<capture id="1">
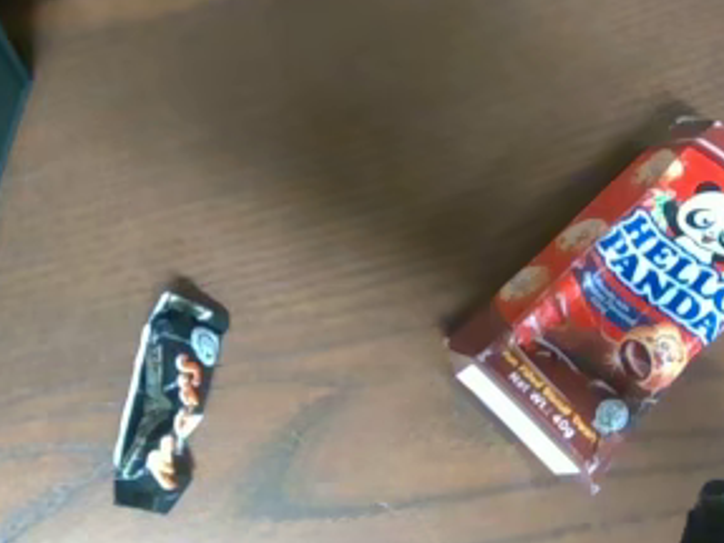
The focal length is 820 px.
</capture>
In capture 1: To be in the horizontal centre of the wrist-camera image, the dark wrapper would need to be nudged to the right.
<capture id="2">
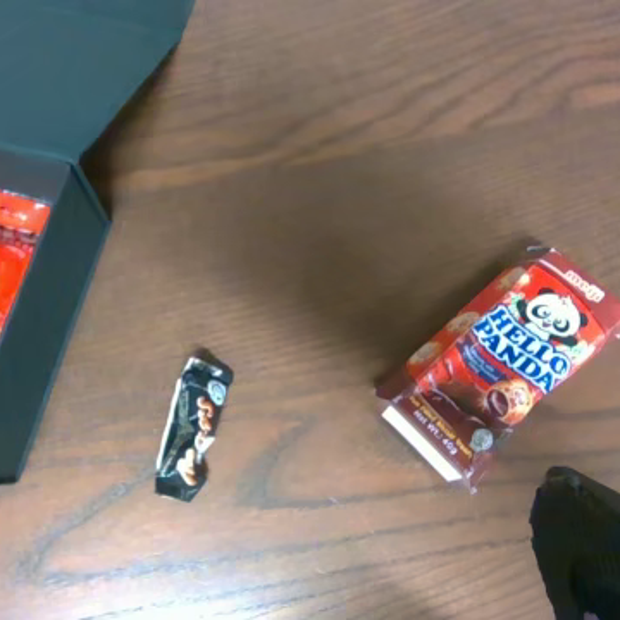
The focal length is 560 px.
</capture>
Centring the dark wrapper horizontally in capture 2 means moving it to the right.
